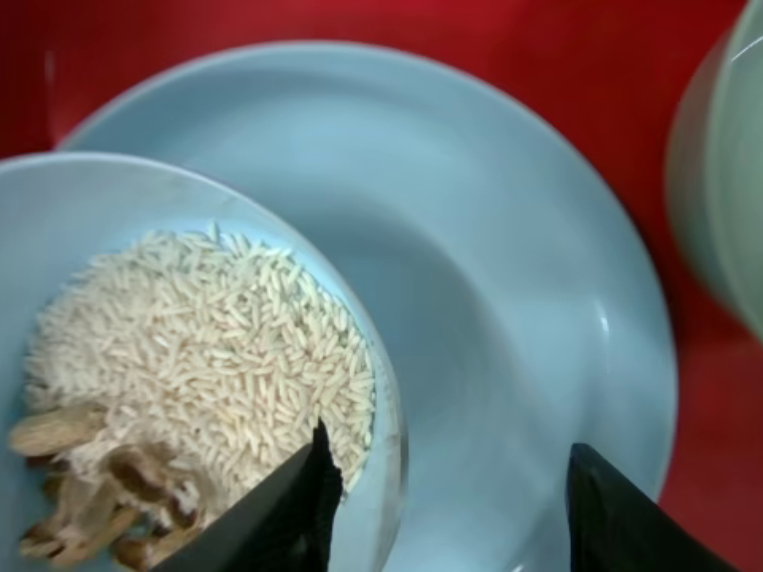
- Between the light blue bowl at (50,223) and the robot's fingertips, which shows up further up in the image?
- the light blue bowl at (50,223)
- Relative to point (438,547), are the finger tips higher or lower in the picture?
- higher
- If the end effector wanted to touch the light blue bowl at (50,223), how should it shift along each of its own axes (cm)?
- left 9.4 cm, up 3.3 cm, forward 4.3 cm
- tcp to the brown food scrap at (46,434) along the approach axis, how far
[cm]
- 3.5 cm
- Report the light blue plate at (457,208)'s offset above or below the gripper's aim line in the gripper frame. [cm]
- up 2.7 cm
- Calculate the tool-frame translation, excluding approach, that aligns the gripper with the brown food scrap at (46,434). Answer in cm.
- left 10.8 cm, down 2.4 cm
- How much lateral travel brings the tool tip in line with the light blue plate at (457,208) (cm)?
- right 0.2 cm
